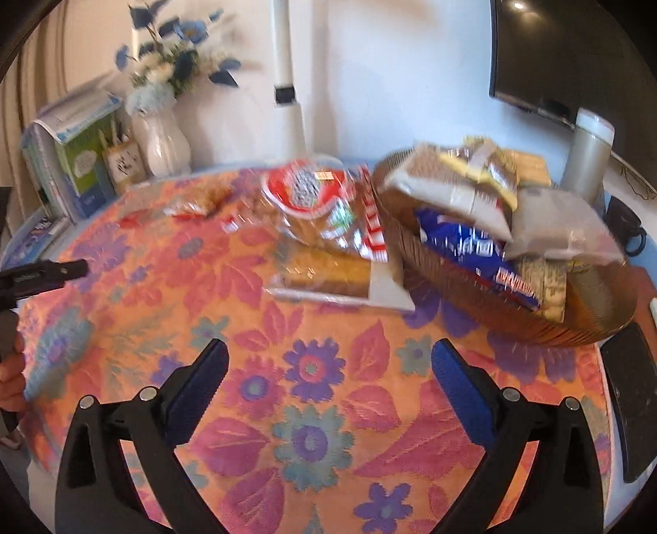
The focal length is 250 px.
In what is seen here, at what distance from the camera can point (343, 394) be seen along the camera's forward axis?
0.471 ft

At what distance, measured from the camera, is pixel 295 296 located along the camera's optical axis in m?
0.20

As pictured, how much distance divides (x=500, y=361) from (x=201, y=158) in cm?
61.6

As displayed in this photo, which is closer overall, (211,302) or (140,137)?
(211,302)

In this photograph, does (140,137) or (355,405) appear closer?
(355,405)

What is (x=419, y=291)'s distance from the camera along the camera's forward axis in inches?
7.71

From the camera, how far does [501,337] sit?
15.8 cm

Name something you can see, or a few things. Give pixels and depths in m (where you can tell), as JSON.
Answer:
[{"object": "red-and-white bread bag", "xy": [320, 206], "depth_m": 0.175}, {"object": "amber ribbed bowl", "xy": [534, 325]}, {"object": "vase", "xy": [162, 142], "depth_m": 0.375}]

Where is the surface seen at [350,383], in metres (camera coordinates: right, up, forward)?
(0.013, -0.071, 0.148)

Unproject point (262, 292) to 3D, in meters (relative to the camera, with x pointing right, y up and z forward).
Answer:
(-0.055, -0.017, 0.205)

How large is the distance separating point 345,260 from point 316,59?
1.236 feet

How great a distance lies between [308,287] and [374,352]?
66 mm

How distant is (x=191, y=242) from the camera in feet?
0.85

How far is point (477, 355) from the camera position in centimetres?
15.1

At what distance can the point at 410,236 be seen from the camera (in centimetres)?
13.1

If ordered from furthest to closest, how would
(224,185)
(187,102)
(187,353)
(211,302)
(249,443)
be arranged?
(187,102) > (224,185) > (211,302) > (187,353) > (249,443)

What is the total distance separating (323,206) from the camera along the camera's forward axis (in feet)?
0.57
